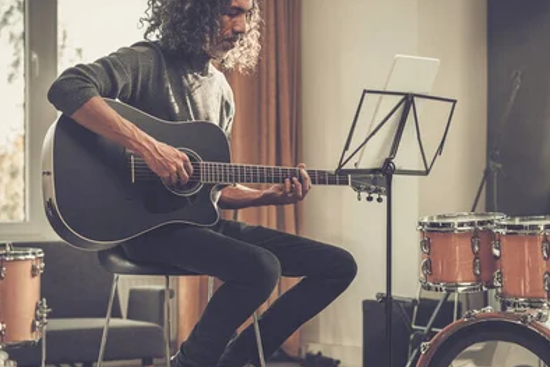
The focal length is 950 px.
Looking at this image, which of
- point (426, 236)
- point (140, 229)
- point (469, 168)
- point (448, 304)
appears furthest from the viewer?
point (469, 168)

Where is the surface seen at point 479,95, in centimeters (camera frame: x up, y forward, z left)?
(50, 536, -116)

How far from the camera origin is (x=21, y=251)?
3.48 meters

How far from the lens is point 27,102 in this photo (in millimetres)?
5193

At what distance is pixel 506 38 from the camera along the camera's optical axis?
17.0ft

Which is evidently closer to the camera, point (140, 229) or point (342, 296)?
point (140, 229)

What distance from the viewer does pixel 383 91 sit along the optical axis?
2478 mm

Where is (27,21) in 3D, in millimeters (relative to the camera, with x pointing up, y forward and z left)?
(882, 5209, 1351)

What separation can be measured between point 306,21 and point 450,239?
293 centimetres

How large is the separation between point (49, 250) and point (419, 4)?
2.35 meters

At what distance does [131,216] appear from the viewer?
2583 millimetres

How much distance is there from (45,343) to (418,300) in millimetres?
1736

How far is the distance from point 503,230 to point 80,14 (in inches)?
128

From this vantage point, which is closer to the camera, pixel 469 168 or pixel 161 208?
pixel 161 208

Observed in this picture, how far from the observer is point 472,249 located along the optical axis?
297 cm

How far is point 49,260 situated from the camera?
15.6 feet

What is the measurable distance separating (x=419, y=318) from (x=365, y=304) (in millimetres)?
317

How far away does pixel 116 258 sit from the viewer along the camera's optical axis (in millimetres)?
2640

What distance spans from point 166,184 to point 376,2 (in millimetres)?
2936

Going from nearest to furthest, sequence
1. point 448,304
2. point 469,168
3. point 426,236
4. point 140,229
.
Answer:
point 140,229
point 426,236
point 448,304
point 469,168

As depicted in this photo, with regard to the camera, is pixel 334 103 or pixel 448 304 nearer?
pixel 448 304

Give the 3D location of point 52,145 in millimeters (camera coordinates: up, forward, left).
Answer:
(100, 2532, 592)

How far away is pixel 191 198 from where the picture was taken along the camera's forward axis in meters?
2.68
